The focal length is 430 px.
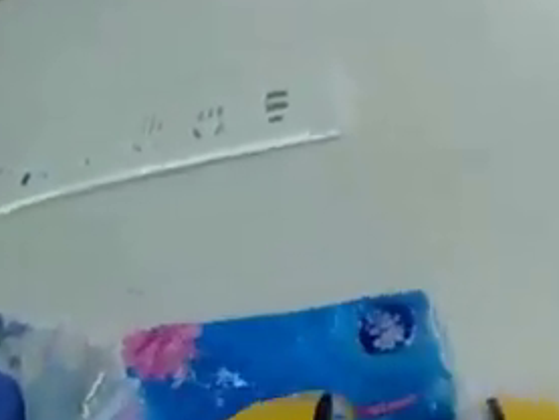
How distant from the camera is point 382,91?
0.746ft

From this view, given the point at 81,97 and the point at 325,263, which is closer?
the point at 325,263

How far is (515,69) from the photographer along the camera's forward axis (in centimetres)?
21.4

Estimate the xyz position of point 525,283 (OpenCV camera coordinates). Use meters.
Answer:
(0.097, 0.030, 0.149)

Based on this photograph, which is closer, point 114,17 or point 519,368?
point 519,368

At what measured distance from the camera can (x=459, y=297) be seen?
15.5cm

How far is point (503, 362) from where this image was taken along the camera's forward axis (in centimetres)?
13.6

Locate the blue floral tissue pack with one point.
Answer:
(257,358)

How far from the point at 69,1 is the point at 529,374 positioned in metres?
0.627

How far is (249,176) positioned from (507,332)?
14.2 cm

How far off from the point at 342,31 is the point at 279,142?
0.339ft

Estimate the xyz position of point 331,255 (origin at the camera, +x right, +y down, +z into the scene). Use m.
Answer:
(0.022, 0.019, 0.181)

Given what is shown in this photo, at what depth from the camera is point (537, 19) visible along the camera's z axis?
9.35 inches

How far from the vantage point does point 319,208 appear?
19.6cm

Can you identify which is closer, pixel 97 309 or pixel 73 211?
pixel 97 309

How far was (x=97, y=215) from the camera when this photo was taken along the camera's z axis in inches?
9.28

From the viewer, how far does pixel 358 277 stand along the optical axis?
17.2 centimetres

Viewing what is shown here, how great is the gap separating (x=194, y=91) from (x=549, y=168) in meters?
0.217
